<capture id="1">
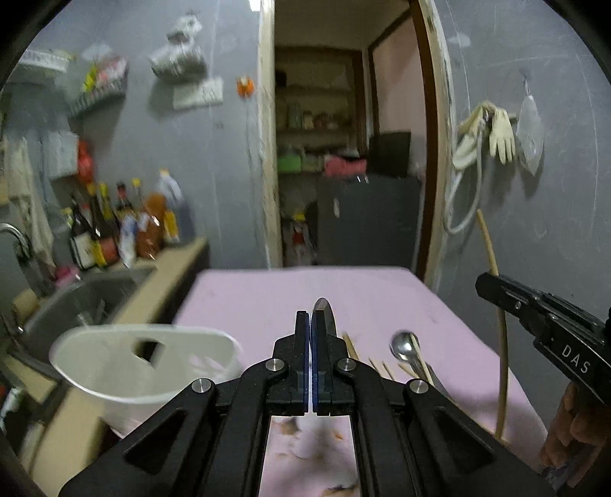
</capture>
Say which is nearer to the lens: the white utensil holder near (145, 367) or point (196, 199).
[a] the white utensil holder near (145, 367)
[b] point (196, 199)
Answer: a
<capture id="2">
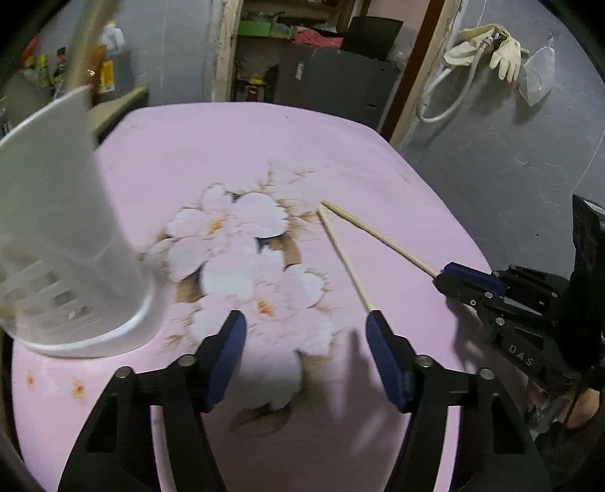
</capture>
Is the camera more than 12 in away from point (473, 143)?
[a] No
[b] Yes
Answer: b
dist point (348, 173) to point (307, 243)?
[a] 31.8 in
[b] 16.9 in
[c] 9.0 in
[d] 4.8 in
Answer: d
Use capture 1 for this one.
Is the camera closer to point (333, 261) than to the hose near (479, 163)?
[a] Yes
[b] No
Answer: b
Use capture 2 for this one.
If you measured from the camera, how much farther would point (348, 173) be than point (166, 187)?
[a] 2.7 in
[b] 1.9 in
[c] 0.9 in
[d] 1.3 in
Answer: a
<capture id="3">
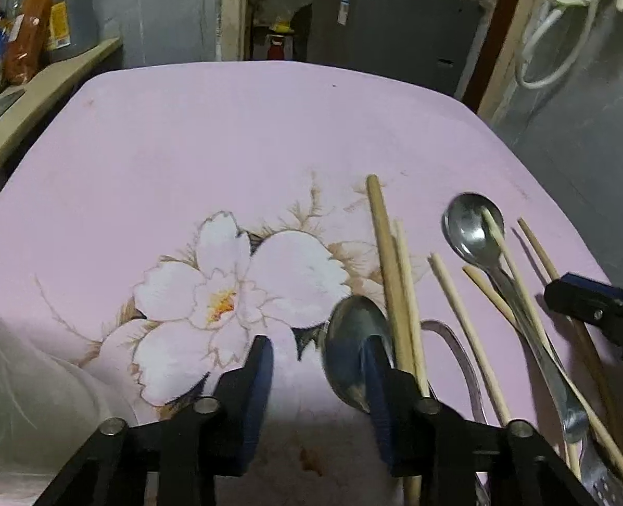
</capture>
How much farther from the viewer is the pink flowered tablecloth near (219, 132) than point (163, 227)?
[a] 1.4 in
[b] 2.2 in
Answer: b
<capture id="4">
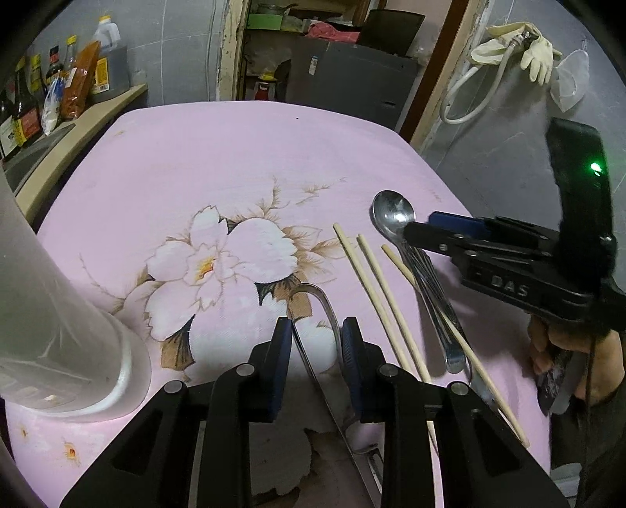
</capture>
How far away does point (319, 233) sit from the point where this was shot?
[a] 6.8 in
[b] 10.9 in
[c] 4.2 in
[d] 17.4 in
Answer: a
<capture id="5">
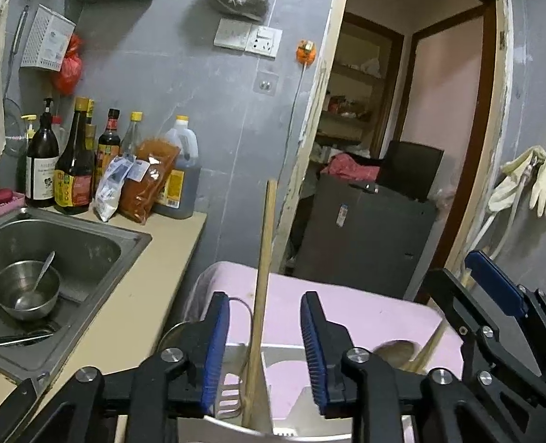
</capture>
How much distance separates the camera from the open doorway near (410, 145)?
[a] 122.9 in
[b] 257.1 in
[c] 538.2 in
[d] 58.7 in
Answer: d
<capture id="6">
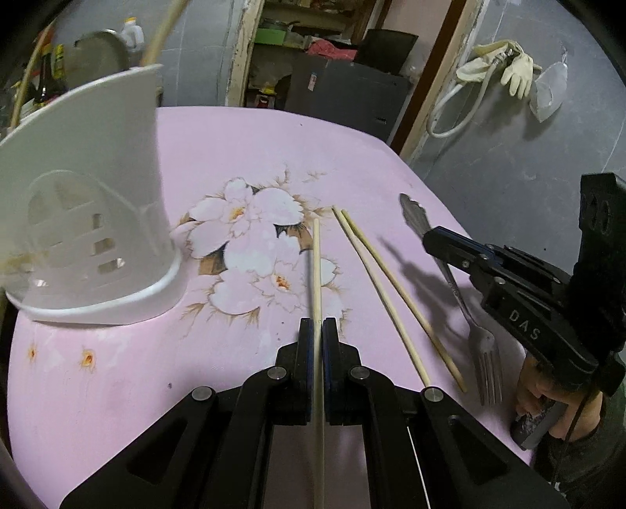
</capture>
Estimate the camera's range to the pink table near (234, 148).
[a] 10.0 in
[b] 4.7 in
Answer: a
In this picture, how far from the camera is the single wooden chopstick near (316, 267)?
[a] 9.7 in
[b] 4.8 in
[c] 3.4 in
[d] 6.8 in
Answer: d
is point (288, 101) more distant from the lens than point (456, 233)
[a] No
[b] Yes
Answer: b
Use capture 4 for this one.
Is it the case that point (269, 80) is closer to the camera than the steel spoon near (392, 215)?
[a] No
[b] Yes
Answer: a
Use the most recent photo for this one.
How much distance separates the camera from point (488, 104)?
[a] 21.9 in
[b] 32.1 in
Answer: a
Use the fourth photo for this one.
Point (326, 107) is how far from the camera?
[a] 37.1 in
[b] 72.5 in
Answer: a
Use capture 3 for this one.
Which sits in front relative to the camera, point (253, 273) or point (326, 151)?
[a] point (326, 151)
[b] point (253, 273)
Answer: b
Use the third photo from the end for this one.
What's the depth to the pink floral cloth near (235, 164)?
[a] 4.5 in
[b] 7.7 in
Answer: b
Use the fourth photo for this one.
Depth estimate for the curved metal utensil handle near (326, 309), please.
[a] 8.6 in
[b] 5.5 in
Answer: b
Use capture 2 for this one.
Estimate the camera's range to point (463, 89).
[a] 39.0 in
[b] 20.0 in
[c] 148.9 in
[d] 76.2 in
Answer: b
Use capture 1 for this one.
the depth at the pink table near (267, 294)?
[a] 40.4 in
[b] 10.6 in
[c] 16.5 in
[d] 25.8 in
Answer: c
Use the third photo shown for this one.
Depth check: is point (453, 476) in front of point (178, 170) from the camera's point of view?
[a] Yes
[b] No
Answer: a
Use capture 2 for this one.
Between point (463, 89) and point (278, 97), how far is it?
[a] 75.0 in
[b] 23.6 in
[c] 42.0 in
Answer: c
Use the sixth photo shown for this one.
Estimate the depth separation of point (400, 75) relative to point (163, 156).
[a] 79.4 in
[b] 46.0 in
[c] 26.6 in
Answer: c
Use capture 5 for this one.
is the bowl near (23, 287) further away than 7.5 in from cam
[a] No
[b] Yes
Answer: b
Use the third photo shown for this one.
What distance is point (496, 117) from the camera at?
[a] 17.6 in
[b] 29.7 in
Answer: b
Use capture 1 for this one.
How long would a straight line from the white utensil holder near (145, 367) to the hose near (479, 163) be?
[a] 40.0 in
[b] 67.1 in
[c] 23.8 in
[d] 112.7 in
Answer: a
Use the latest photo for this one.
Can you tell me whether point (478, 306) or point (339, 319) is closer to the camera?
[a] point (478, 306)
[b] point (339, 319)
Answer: b
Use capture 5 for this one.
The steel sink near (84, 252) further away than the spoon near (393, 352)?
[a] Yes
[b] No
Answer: a
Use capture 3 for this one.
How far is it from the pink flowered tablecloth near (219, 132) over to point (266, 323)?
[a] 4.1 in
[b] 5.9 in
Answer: b
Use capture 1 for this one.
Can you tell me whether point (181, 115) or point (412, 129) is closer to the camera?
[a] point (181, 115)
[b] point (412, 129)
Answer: a
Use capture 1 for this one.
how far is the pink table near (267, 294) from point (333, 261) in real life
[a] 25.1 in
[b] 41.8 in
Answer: b
